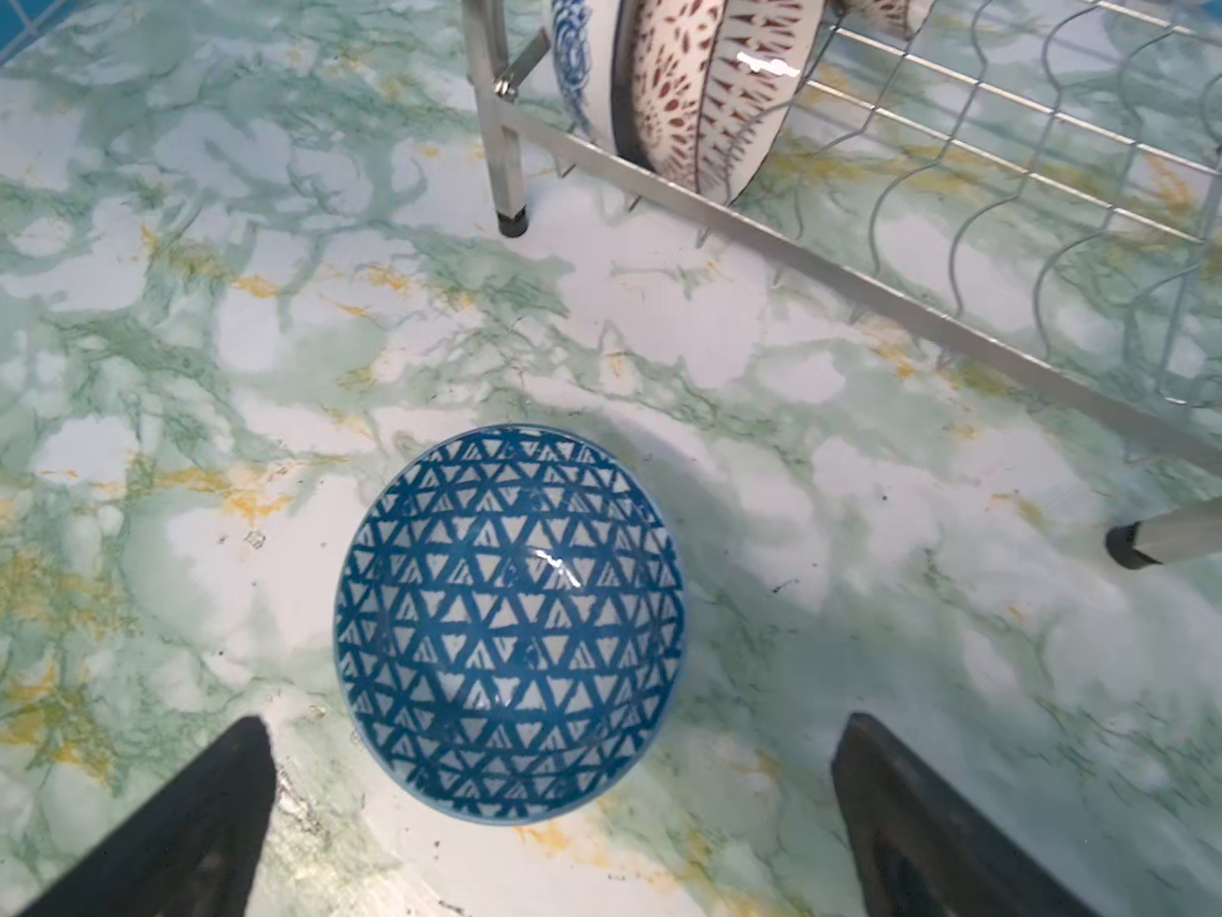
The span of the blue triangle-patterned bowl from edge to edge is 115 millimetres.
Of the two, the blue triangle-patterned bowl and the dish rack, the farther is the dish rack.
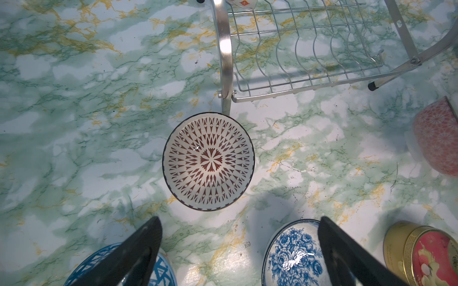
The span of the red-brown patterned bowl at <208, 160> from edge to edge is 116 millimetres.
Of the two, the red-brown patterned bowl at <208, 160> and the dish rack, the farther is the dish rack.
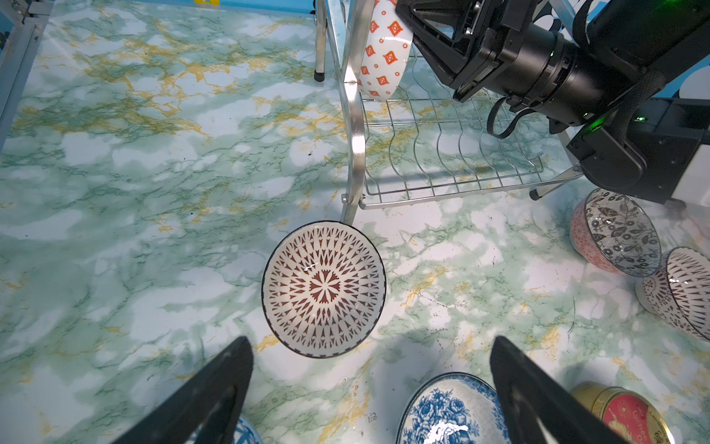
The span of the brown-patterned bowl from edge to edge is 116 millimetres.
